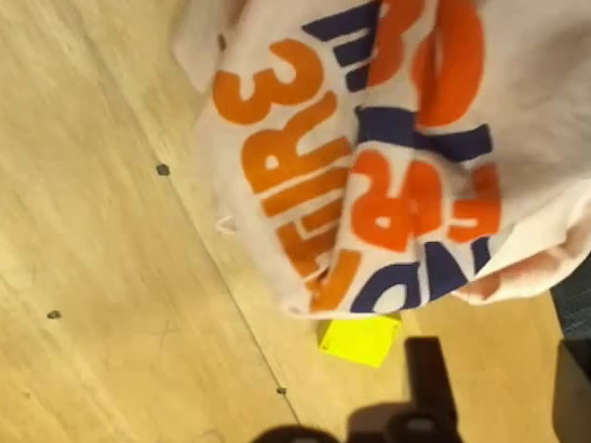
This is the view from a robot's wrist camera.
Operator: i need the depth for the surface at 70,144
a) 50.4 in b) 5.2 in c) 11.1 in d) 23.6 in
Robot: c) 11.1 in
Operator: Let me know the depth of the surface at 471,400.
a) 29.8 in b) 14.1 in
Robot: b) 14.1 in
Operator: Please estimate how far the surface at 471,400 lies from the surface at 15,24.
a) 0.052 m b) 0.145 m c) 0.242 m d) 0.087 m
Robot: c) 0.242 m
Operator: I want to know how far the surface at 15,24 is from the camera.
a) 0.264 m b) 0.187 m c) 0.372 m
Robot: a) 0.264 m
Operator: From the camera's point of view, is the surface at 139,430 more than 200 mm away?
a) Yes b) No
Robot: a) Yes
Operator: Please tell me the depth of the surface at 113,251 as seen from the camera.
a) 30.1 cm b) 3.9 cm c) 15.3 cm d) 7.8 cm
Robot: a) 30.1 cm
